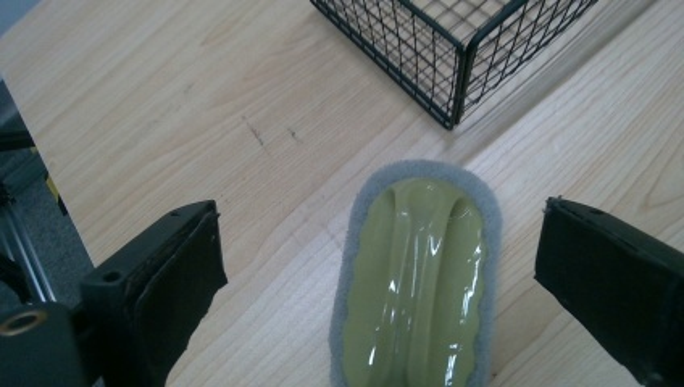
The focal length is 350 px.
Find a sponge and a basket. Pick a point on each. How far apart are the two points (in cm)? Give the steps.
Sponge: pixel (412, 323), depth ~ 14.4 cm
Basket: pixel (463, 68), depth ~ 14.8 cm
Difference across the image ~ 10.9 cm
Depth difference = 14.8 - 14.4 = 0.4 cm
Straight-line distance = sqrt(difference across the image**2 + depth difference**2) = sqrt(10.9**2 + 0.4**2) = 10.9 cm
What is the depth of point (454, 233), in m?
0.159
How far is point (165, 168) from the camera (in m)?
0.252
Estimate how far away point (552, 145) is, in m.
0.197
